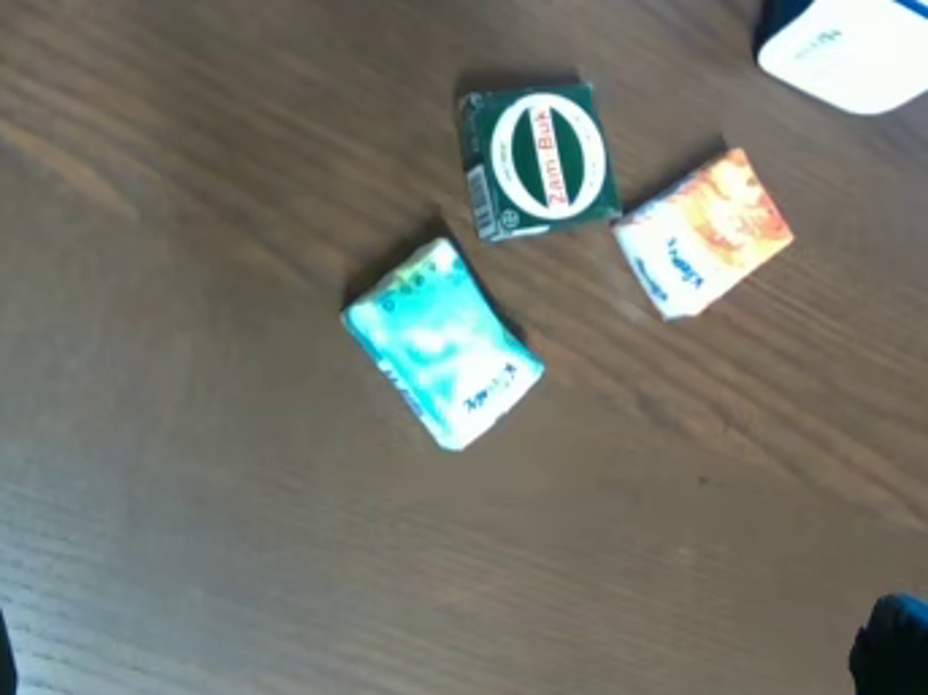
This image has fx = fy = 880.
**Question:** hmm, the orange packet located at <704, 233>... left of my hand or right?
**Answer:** right

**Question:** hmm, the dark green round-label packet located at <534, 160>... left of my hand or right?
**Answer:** right

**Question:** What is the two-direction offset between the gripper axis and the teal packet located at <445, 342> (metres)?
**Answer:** right by 0.008 m, then down by 0.088 m

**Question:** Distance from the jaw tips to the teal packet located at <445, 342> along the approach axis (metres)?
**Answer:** roughly 0.253 m

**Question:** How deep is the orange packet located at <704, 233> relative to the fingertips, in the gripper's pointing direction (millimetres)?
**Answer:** roughly 323 mm

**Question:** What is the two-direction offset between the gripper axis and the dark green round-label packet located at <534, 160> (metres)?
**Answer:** right by 0.048 m, then down by 0.029 m

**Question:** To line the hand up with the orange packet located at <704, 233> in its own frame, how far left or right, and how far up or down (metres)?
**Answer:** right by 0.131 m, then down by 0.066 m

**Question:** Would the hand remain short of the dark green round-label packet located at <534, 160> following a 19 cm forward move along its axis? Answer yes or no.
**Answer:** yes

